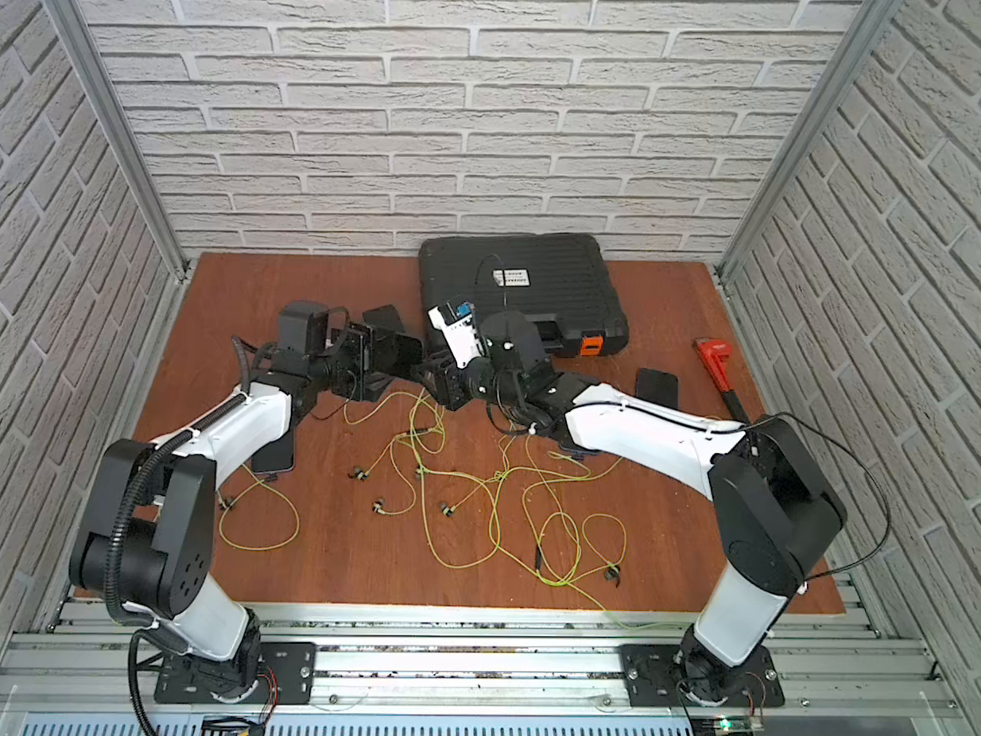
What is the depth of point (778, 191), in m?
1.077
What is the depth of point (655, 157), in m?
1.079
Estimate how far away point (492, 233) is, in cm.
121.6
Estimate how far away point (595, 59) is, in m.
0.929
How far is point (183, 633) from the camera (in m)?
0.551
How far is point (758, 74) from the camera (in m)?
0.948
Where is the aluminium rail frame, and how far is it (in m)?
(574, 657), 0.788 m
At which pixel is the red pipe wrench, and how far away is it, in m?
(715, 351), 1.077 m
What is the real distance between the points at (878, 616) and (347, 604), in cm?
78.8
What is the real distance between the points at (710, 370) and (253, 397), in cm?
83.6
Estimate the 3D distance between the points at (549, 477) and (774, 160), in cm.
72.3
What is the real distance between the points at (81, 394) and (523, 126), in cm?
87.2
